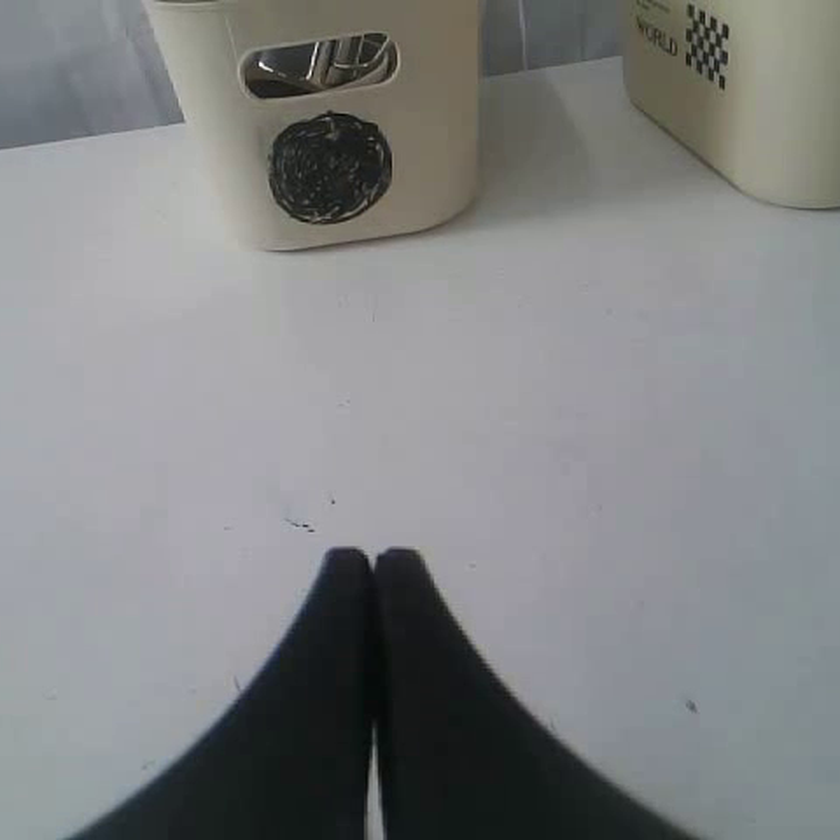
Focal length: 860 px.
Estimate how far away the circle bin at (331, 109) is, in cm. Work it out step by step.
Real span ≈ 15.4 cm
Opposite edges: (189, 125), (476, 125)
Apparent span = 476 - 189 = 287 px
Distance = focal length * real span / apparent span = 860 * 15.4 / 287 = 46.1 cm
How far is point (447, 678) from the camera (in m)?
0.083
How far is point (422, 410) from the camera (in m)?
0.378
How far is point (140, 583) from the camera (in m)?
0.319
